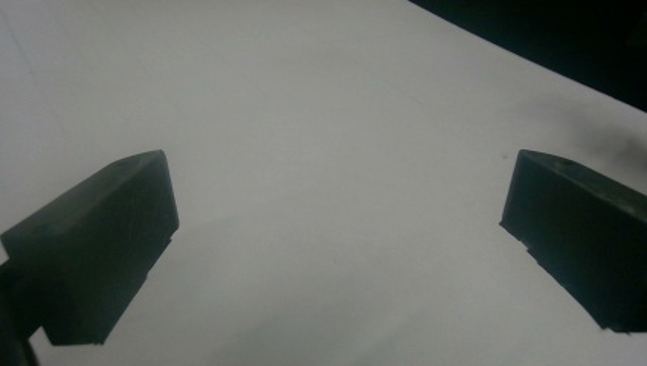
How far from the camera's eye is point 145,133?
0.19m

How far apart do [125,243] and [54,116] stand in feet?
0.54

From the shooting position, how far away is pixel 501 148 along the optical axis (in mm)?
266

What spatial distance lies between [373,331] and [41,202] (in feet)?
0.50

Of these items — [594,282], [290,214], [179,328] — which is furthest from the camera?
[290,214]

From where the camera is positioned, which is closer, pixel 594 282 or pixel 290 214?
pixel 594 282

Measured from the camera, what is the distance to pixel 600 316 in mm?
65

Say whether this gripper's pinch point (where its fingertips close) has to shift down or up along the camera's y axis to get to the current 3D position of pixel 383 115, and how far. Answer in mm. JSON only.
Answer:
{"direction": "up", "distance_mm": 49}

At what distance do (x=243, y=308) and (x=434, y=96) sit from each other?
0.26 meters

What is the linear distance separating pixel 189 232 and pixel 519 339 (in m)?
0.16

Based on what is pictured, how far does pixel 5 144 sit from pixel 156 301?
117mm

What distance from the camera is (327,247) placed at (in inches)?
6.25

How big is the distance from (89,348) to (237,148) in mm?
116

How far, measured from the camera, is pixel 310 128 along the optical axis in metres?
0.22

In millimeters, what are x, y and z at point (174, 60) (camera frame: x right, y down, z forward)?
(-113, -93, 249)

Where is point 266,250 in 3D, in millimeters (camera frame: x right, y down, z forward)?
(-26, 31, 150)

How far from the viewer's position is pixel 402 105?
0.912 ft

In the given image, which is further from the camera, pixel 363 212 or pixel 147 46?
pixel 147 46

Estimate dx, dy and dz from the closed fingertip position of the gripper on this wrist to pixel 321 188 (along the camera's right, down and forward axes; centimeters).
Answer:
(-0.6, 0.7, 7.8)

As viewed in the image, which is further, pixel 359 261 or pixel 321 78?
pixel 321 78

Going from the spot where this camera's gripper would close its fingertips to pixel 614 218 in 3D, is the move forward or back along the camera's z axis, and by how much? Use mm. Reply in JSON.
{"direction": "back", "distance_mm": 46}

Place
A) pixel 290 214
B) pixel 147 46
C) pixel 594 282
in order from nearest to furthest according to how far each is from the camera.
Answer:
pixel 594 282 → pixel 290 214 → pixel 147 46

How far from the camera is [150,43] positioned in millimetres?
260

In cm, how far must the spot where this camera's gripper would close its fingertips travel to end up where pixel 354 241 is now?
6.7

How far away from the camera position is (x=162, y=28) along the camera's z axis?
0.28 m

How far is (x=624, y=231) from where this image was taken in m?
0.06

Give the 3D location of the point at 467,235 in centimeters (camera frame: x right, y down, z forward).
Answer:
(8.1, 3.0, 18.7)
